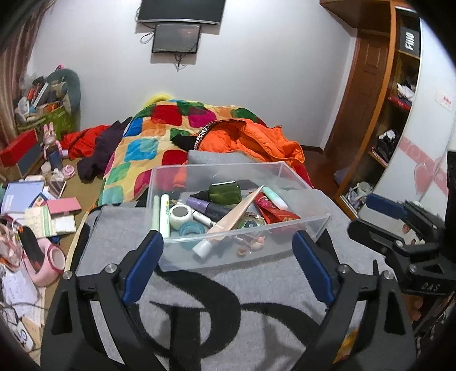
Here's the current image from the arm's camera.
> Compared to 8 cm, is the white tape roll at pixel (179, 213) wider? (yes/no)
No
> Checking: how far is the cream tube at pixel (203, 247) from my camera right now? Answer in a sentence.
The distance between the camera and the cream tube at pixel (203, 247) comes out to 18.3 cm.
